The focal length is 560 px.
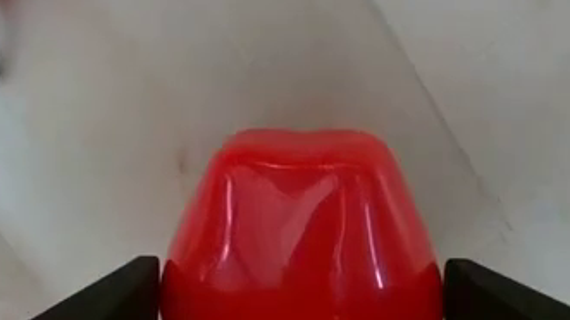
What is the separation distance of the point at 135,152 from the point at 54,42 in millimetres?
27

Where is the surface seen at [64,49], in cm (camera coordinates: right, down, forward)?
(-4.4, -2.2, 11.1)

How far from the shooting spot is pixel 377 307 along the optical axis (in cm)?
9.4

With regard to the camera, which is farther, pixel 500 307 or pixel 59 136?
pixel 59 136

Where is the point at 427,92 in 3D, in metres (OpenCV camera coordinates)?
(0.028, -0.013, 0.113)

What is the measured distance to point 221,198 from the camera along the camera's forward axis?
9.6 centimetres

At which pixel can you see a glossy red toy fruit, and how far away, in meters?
(298, 279), 0.094 meters

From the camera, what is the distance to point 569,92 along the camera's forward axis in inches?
4.46

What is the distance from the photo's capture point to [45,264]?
0.12 m

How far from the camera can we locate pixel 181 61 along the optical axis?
112 mm

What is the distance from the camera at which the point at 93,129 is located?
0.12 m

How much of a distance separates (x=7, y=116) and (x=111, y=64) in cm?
2.6

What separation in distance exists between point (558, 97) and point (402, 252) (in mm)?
47

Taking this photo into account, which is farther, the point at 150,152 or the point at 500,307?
the point at 150,152

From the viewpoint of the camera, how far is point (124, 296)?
0.273ft

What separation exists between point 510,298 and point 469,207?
1.42 inches

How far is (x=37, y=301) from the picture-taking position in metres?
0.13
